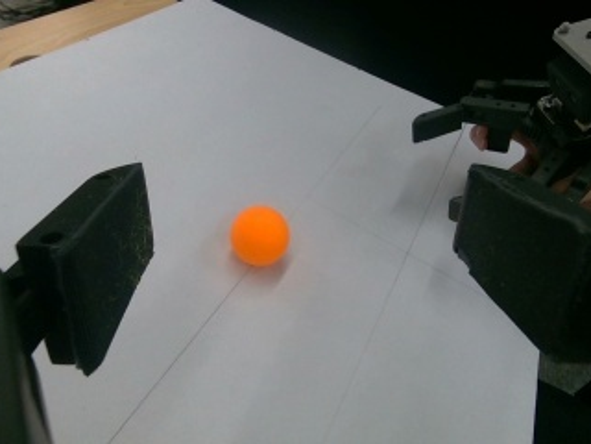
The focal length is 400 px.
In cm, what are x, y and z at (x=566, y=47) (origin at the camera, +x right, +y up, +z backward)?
(17.2, 11.1, -26.1)

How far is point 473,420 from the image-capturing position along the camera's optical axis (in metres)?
0.243

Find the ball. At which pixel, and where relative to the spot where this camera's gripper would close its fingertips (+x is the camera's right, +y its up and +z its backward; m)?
(259,234), offset (-0.023, -0.012, -0.146)

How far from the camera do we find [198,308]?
248mm

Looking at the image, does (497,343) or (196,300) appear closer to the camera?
(196,300)

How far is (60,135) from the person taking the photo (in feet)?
1.030

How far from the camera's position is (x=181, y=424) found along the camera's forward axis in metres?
0.203

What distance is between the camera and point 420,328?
27.8 centimetres

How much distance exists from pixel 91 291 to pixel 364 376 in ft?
0.677

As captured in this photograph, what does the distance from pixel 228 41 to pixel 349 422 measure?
436 mm

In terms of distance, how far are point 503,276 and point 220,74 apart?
0.403 metres

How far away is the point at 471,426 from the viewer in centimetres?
24.0

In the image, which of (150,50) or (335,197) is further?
(150,50)

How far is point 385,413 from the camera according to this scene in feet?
0.766

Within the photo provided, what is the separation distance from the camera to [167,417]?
203 millimetres

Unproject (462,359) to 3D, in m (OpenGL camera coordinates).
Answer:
(0.110, -0.091, -0.269)

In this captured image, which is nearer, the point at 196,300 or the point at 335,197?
the point at 196,300

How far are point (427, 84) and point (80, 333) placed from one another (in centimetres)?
103.7
